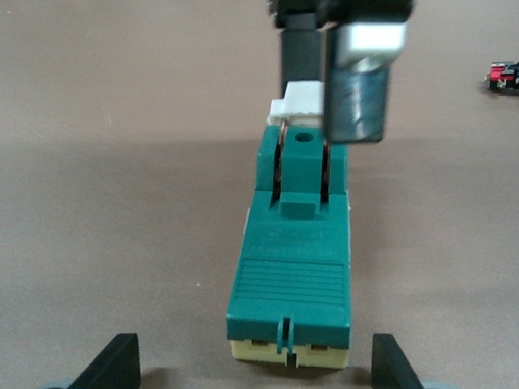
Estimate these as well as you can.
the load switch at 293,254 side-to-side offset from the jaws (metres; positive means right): +0.016
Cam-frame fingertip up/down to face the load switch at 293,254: up
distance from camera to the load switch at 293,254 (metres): 0.156
